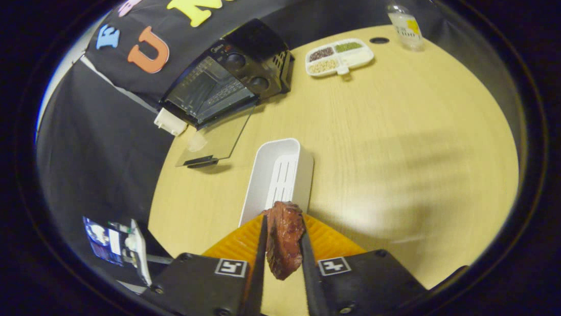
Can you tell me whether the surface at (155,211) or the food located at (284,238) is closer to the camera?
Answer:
food located at (284,238)
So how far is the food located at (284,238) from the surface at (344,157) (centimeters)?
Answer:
15.2
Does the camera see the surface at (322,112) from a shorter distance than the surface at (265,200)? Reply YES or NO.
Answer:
NO
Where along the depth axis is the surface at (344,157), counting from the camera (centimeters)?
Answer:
21.2
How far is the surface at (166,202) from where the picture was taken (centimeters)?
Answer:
46.8
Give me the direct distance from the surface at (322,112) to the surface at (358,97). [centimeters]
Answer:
7.5
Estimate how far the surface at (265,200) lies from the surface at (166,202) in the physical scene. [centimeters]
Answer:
46.7
